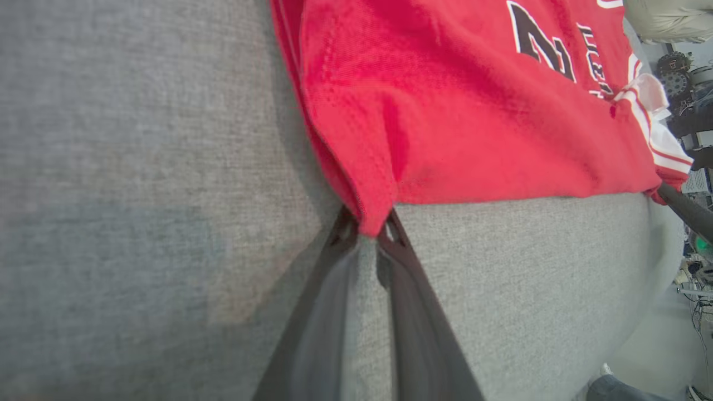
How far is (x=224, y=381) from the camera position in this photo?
73 millimetres

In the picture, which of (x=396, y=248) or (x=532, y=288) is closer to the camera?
(x=396, y=248)

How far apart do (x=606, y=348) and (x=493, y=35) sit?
0.868 feet

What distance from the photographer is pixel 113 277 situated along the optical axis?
0.062 meters

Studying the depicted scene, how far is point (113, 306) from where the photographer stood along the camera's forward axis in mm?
62

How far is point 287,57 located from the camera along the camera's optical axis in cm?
8.7

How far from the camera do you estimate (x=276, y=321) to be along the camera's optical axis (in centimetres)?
8.0

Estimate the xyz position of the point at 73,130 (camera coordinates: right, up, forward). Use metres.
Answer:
(-0.065, 0.015, 0.060)

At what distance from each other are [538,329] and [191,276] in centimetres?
17.8

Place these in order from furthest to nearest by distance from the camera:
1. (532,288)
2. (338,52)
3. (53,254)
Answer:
(532,288) → (338,52) → (53,254)

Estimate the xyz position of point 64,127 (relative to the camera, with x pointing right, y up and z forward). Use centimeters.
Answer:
(-6.7, 1.5, 5.9)

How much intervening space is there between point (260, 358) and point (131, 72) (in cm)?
8.5

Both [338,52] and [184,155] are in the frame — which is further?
[338,52]

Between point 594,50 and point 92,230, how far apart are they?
0.346 m

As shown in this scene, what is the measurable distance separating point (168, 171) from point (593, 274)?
0.861ft

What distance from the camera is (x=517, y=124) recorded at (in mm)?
141

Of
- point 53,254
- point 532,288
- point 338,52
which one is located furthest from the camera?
point 532,288

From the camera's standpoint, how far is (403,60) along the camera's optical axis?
4.23 inches

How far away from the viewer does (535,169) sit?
5.91 inches

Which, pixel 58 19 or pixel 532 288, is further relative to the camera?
pixel 532 288

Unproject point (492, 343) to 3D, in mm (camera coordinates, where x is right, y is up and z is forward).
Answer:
(67, -73, 129)

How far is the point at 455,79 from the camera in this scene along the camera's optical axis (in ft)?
0.393

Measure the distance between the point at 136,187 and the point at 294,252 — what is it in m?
0.044
